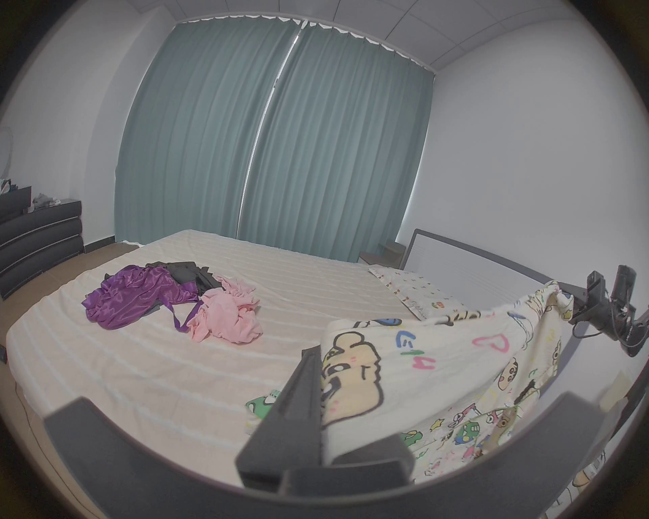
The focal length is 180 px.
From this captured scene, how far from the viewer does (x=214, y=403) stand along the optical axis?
250 mm

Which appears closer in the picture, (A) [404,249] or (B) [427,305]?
(B) [427,305]

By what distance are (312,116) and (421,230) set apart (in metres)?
1.440

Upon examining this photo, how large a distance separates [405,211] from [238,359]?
6.307 feet

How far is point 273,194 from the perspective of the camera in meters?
1.522

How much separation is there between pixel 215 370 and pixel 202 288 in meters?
0.337

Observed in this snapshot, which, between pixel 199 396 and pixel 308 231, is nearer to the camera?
pixel 199 396

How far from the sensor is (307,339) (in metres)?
0.511

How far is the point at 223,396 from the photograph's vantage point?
27.3 centimetres

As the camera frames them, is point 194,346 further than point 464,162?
No

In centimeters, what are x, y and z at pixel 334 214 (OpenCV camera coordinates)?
(10.9, -43.1, 166.6)

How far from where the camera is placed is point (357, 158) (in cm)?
152.6

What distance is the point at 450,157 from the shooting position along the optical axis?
1169 millimetres

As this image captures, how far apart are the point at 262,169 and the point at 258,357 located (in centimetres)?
152.4

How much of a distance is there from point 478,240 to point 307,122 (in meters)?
1.659

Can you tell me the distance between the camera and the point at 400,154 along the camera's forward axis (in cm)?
154.8

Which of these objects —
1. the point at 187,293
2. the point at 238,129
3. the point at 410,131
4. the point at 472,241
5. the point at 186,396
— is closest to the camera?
the point at 186,396

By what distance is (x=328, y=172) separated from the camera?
1525mm

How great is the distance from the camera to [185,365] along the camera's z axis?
0.300 m

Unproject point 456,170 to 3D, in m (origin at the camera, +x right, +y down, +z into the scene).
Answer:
(1.081, -0.718, 1.105)

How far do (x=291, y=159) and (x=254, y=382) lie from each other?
5.336ft

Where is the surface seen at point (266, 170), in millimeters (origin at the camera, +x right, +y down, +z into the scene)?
(-512, -797, 1435)

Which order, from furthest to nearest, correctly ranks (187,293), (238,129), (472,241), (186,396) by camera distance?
(238,129) → (472,241) → (187,293) → (186,396)
